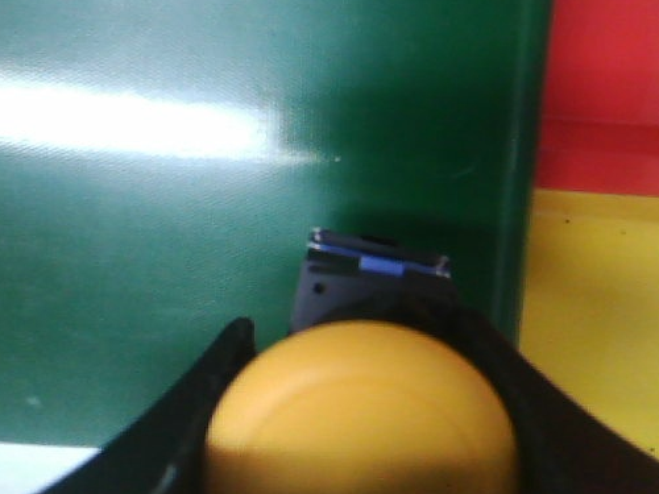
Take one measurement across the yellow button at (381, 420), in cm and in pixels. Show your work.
Real span ≈ 3.6 cm
Opposite edges: (212, 420), (509, 420)
Apparent span = 509 - 212 = 297 px
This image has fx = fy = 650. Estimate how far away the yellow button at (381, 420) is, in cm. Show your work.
Distance from the camera = focal length × real span / apparent span = 650 × 3.6 / 297 = 7.9 cm
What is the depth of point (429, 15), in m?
0.168
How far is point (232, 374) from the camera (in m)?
0.092
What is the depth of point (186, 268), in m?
0.175
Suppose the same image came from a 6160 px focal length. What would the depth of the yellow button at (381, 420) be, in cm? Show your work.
Distance from the camera = focal length × real span / apparent span = 6160 × 3.6 / 297 = 74.7 cm
